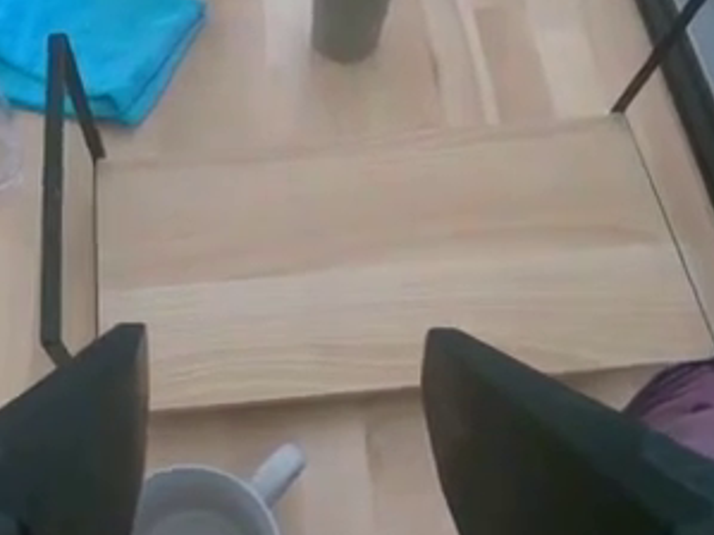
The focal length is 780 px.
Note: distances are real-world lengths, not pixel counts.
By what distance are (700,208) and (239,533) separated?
1.432 feet

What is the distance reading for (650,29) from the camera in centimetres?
73.3

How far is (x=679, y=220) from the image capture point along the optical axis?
2.149ft

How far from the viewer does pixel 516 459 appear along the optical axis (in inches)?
3.40

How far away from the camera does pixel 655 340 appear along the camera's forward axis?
0.553 meters

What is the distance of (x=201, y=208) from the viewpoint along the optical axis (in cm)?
55.4

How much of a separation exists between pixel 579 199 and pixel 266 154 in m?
0.228

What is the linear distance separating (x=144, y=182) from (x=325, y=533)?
0.276 meters

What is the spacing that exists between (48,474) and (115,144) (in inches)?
23.34

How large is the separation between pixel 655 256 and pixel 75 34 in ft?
1.621

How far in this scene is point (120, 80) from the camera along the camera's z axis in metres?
0.614

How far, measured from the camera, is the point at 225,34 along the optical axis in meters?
0.684

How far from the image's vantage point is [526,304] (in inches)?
21.80

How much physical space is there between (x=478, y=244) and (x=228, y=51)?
284 mm

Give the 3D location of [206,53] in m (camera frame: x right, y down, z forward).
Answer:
(-0.133, -0.189, 0.672)

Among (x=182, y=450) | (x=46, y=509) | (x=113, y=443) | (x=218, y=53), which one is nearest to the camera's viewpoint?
(x=46, y=509)

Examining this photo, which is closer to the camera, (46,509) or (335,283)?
(46,509)

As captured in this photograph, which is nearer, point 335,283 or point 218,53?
point 335,283

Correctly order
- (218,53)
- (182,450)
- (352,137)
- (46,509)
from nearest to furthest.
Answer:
(46,509), (182,450), (352,137), (218,53)

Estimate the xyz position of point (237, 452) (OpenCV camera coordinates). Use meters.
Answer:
(-0.082, 0.125, 0.522)

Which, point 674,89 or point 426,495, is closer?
point 426,495

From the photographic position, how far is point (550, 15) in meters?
0.734

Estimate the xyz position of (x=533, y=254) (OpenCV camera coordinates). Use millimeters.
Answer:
(119, -9, 572)
